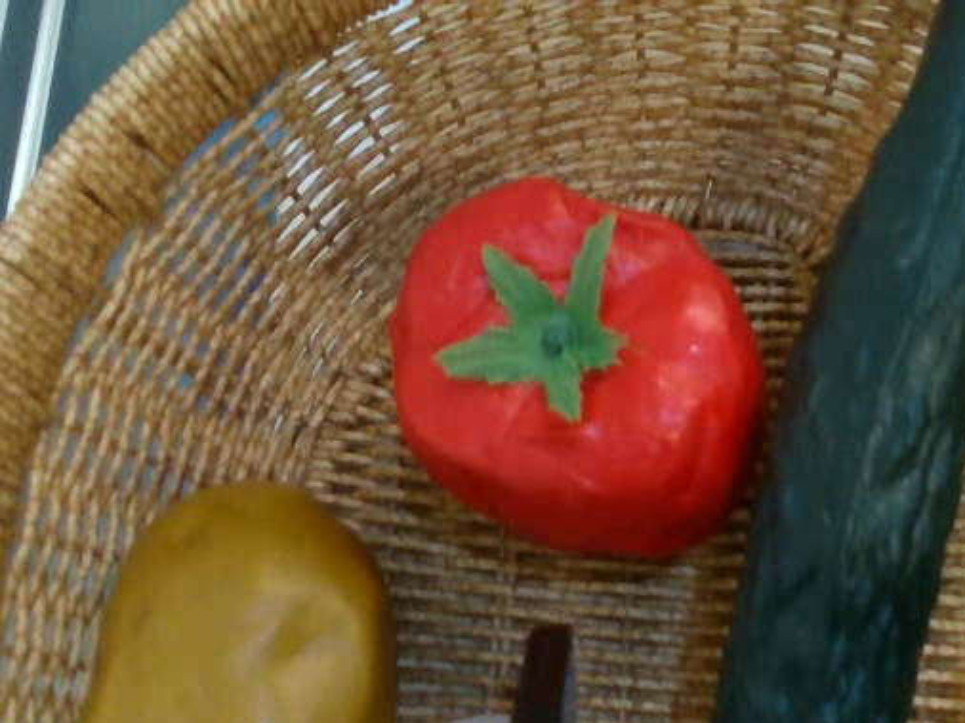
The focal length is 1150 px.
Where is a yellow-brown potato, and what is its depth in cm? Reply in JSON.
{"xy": [229, 687], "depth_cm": 21.3}
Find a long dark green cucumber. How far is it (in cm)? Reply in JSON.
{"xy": [878, 439], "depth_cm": 19.7}
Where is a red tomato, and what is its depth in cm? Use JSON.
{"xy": [573, 363], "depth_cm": 20.8}
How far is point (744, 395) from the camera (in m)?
0.215
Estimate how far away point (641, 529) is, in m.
0.221
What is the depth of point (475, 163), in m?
0.284
